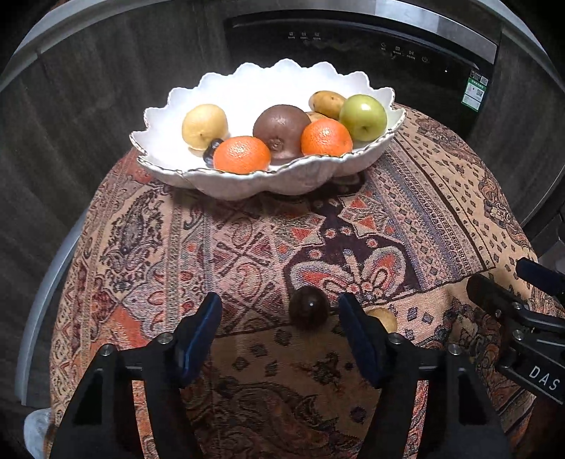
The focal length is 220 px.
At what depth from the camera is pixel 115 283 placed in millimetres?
151

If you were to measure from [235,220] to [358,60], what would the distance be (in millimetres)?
411

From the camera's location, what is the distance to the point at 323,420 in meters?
0.096

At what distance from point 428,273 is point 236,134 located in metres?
0.249

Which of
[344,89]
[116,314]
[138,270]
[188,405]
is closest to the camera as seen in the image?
[188,405]

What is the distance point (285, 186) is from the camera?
0.464 feet

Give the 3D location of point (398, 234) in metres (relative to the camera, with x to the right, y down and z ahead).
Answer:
(0.099, -0.004, 0.163)

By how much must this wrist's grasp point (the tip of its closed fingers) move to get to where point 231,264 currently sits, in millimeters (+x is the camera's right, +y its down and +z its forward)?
(-36, -16, 29)

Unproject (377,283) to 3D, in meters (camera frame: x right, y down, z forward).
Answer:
(0.070, 0.032, 0.144)

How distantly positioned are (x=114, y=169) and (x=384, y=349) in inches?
14.86

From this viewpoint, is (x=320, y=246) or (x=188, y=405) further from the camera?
(x=320, y=246)

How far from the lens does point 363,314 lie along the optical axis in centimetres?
9.0

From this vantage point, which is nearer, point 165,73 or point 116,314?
point 116,314

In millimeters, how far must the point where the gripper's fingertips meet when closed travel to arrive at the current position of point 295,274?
26

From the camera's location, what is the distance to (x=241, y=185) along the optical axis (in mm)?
133

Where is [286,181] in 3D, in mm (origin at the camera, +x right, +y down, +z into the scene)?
(4, -36, 133)

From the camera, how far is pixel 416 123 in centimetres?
26.2

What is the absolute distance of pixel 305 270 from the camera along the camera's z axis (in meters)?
0.153

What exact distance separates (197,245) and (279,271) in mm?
71

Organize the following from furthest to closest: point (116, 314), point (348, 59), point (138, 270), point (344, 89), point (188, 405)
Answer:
point (348, 59) → point (344, 89) → point (138, 270) → point (116, 314) → point (188, 405)

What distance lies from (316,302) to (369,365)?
56 millimetres

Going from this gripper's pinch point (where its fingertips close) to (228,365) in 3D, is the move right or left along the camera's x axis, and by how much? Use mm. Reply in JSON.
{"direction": "left", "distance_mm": 32}

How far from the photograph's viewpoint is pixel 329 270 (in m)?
0.152

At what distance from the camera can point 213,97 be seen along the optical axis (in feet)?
0.833

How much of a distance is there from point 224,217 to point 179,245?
4.6 cm

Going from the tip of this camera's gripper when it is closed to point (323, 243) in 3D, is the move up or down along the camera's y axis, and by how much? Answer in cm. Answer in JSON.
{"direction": "up", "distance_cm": 3.2}
